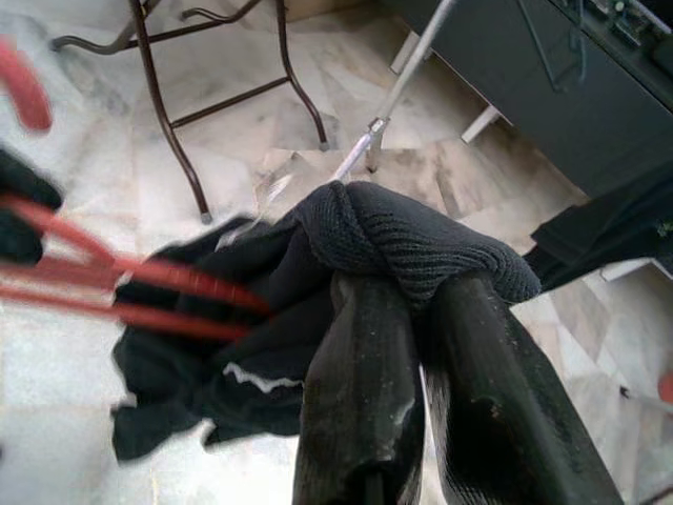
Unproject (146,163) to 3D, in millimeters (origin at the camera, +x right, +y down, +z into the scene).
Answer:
(-458, -205, 1018)

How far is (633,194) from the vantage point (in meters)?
0.675

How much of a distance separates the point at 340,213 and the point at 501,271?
0.032 m

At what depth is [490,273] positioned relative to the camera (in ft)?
0.250

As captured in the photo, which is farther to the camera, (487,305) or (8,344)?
(8,344)

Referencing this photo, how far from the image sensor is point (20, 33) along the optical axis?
1045 millimetres

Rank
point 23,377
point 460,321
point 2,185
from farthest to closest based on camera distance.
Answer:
point 23,377, point 2,185, point 460,321

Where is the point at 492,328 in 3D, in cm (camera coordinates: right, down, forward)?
(2.3, 1.2, 6.2)

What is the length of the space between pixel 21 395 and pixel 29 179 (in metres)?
0.759

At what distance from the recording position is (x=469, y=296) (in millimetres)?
68

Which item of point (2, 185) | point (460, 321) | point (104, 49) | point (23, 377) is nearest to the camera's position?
point (460, 321)

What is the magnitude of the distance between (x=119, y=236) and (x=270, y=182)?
398 millimetres

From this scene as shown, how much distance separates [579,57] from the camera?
1188 millimetres

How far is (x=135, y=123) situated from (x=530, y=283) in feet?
3.797

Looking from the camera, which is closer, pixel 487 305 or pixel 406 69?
pixel 487 305

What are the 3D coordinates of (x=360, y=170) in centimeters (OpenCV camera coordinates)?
(6.9, -23.8, 130.0)

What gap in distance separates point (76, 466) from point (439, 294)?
2.865ft

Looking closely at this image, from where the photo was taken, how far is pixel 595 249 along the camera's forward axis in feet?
2.617

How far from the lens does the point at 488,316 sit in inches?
2.53

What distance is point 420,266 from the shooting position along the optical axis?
0.237 ft

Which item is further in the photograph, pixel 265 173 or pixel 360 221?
pixel 265 173

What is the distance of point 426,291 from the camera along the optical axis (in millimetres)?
71

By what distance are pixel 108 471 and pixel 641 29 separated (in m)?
1.755
